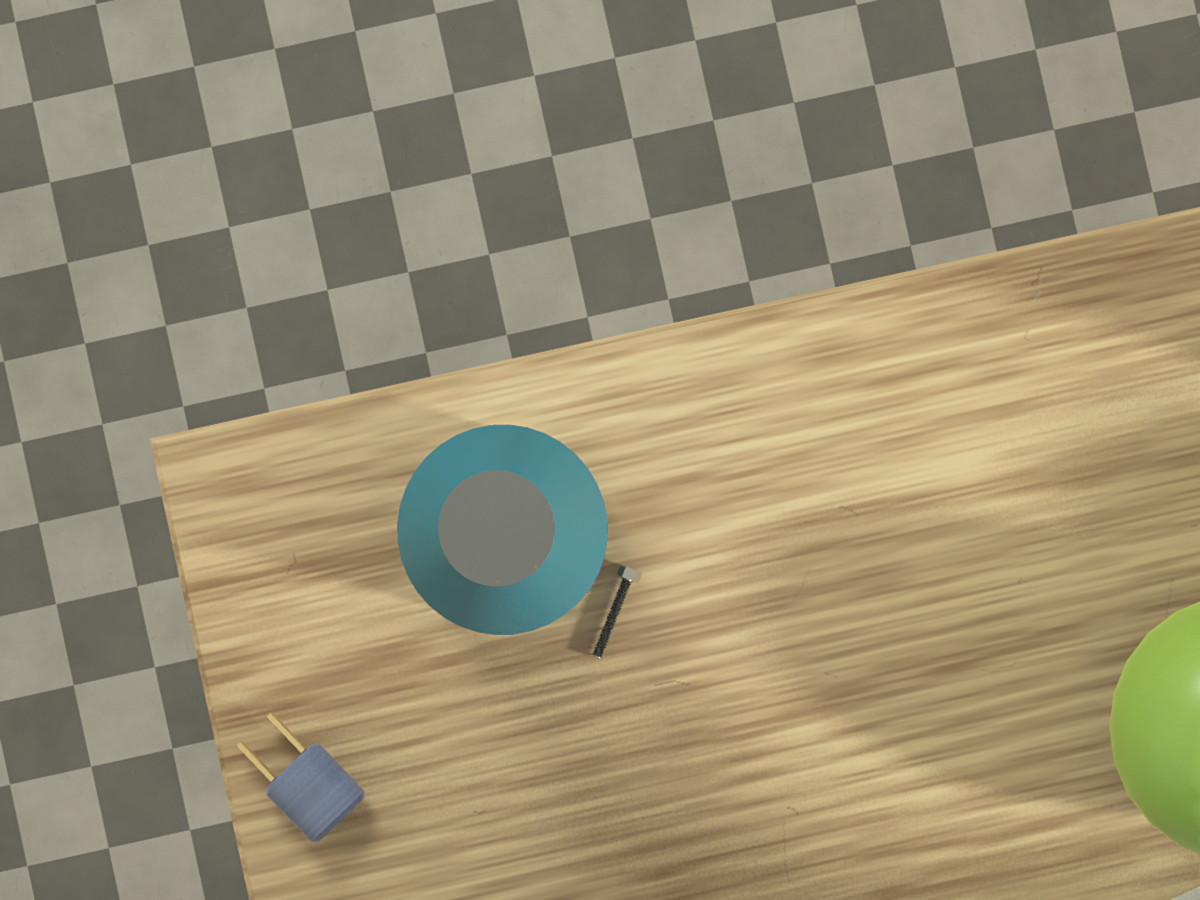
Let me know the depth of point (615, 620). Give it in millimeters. 966 millimetres or so.
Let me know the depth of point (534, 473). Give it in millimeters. 839 millimetres or so.
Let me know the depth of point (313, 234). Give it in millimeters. 1854 millimetres or so.
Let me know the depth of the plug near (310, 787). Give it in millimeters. 951 millimetres or so.
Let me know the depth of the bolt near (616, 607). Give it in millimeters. 965 millimetres or so.
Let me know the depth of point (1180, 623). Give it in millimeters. 921 millimetres or so.
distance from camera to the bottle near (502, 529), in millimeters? 812 millimetres or so.
